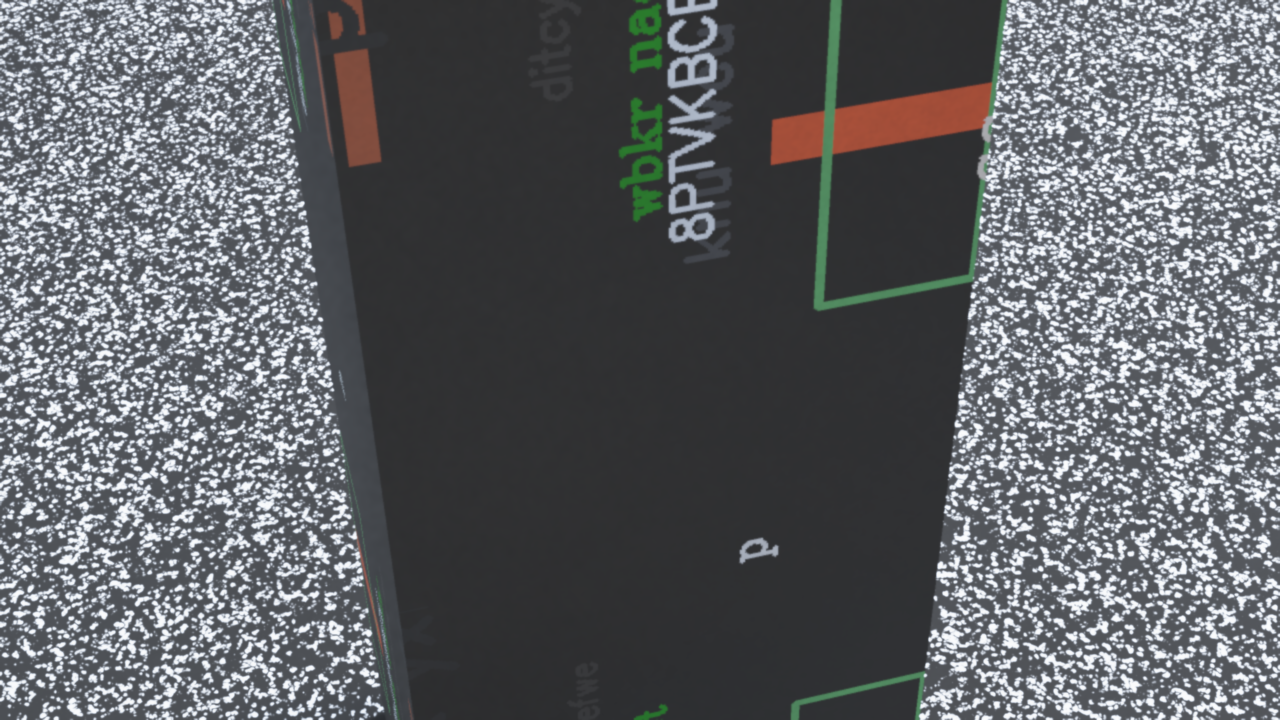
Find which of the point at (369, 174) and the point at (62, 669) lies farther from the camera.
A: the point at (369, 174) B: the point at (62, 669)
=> B: the point at (62, 669)
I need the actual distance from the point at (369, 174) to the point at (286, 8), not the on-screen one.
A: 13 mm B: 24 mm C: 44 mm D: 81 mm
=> C: 44 mm
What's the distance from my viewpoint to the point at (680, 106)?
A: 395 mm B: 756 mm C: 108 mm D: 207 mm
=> D: 207 mm
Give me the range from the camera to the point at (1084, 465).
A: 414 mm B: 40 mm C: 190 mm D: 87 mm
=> A: 414 mm
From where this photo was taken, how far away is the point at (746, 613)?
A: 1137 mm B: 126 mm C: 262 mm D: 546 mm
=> C: 262 mm
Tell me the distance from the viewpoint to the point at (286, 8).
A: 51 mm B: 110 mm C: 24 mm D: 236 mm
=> D: 236 mm
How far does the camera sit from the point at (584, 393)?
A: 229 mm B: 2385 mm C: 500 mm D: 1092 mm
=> A: 229 mm
